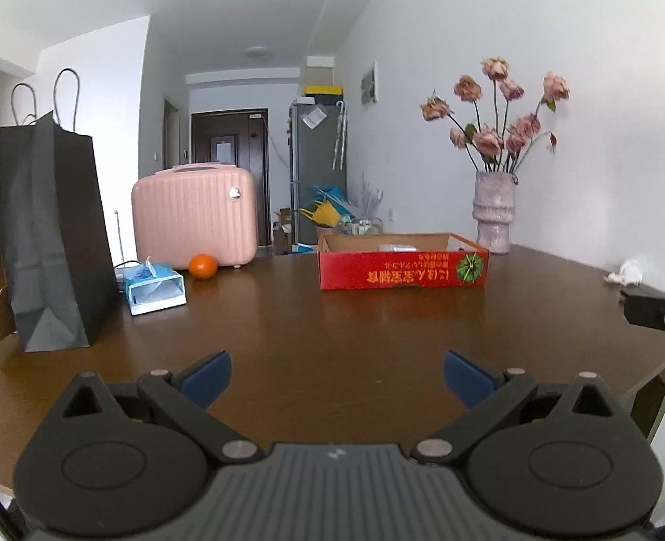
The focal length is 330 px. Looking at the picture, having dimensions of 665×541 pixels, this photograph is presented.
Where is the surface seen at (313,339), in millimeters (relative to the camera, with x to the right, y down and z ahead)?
(-24, 88, 421)

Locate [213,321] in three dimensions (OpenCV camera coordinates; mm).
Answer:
(-179, 77, 475)

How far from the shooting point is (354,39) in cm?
268.9

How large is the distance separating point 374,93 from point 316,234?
1556 millimetres

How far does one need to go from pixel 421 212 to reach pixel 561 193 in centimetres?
103.8

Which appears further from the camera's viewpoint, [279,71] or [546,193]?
[279,71]

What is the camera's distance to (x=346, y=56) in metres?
3.047

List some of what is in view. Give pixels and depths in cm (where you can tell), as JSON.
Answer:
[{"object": "pink case", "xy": [194, 215], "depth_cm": 71.7}, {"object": "blue tissue pack", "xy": [155, 287], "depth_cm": 50.8}, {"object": "black paper bag", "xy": [50, 236]}, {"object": "brown table", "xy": [340, 329], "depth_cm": 44.7}]

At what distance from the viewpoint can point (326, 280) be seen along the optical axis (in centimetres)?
60.5

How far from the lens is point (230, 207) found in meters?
0.736

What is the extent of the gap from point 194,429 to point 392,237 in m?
0.782

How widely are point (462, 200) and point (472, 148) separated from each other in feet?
0.819

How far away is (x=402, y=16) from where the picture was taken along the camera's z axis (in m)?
1.690

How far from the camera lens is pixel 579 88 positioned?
66.6cm

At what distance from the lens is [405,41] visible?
1.725 meters

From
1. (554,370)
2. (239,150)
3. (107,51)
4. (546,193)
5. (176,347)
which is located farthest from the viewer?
(239,150)

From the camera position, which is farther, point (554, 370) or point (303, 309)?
point (303, 309)

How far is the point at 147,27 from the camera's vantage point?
2.117 meters
